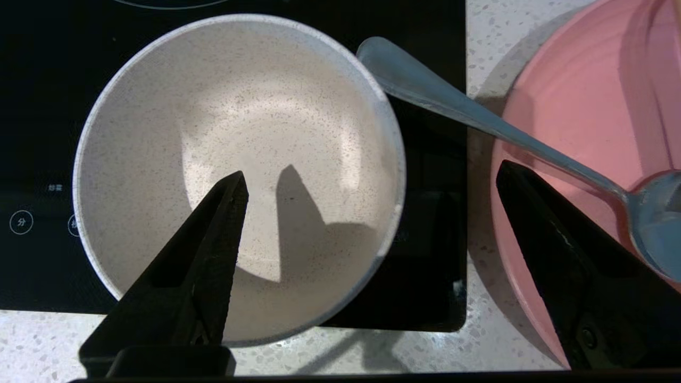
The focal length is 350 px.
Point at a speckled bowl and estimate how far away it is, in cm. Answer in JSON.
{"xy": [245, 94], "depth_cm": 16.6}
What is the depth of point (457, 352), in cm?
15.6
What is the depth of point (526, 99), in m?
0.151
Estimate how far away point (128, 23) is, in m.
0.187
